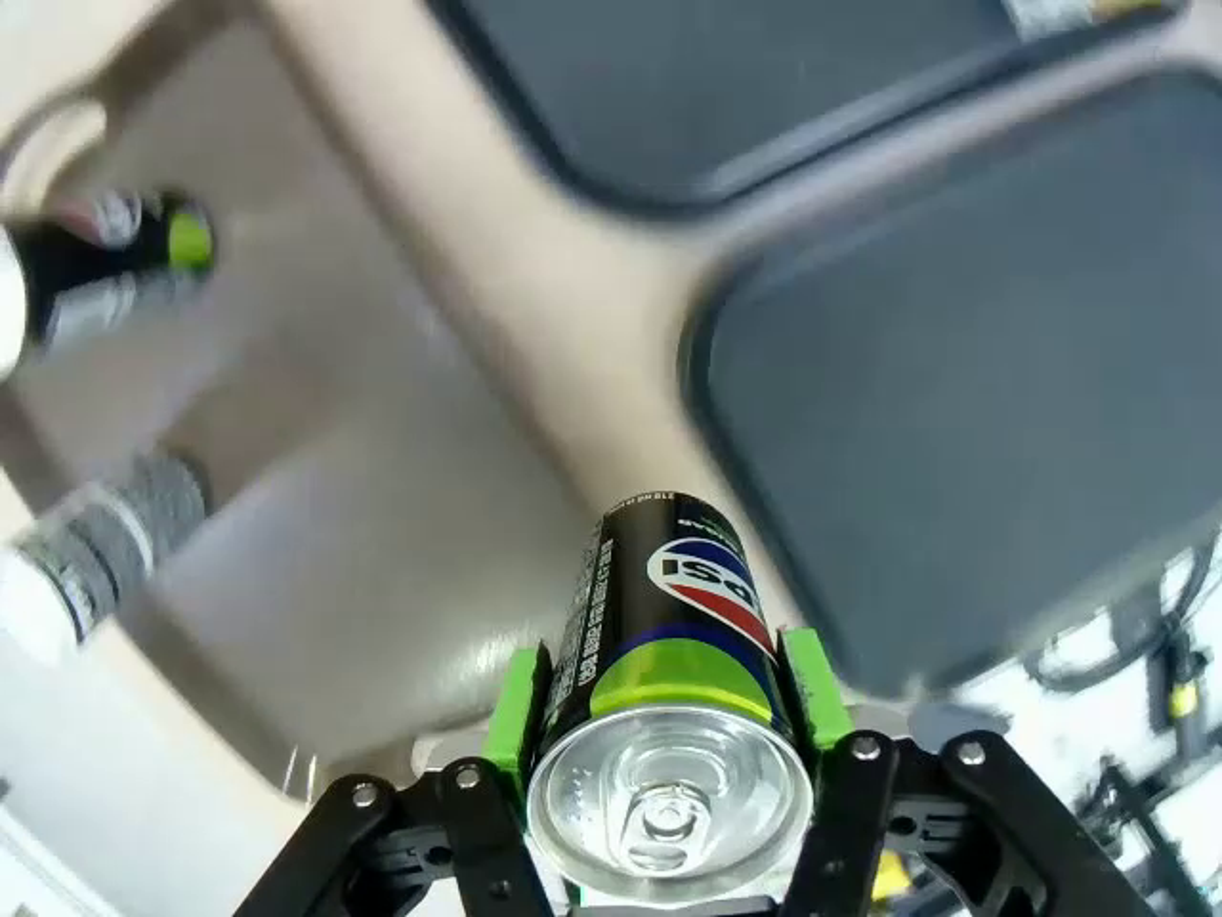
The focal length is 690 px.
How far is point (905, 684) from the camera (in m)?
0.350
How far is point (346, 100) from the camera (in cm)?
22.5
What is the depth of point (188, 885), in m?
0.507
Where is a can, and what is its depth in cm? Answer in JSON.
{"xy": [669, 793], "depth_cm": 10.1}
